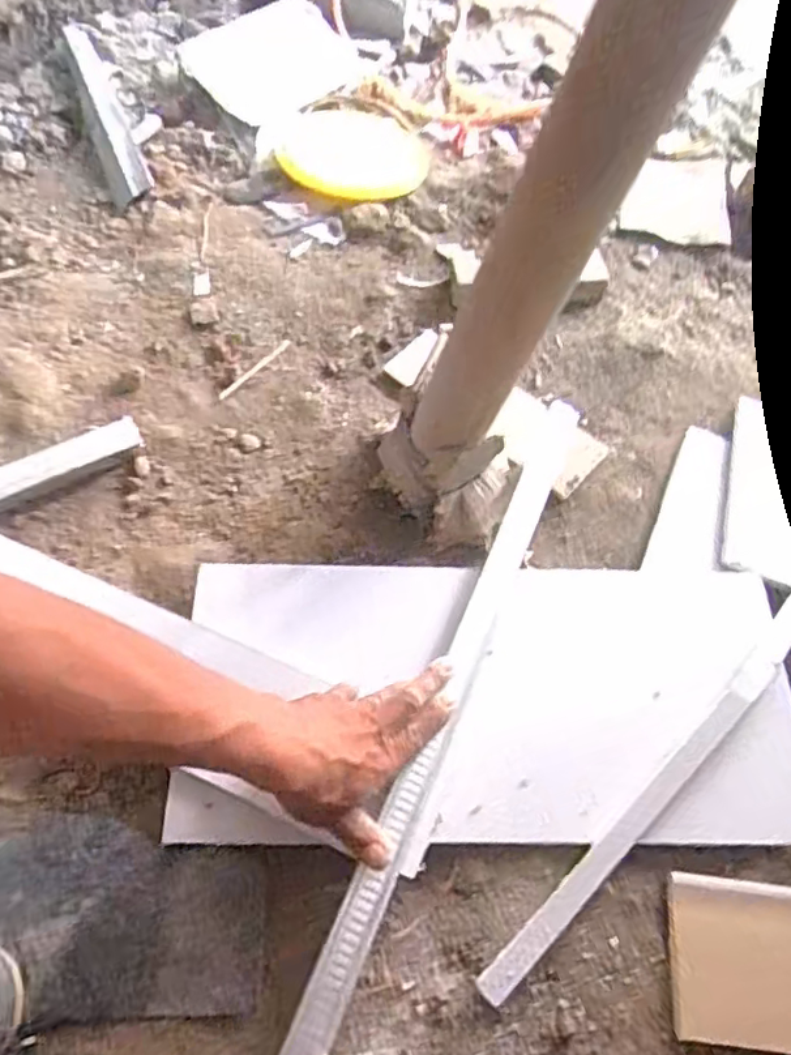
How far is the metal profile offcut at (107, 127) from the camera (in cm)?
94.1
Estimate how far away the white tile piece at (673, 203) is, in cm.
97.1
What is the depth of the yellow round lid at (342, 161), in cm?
97.4
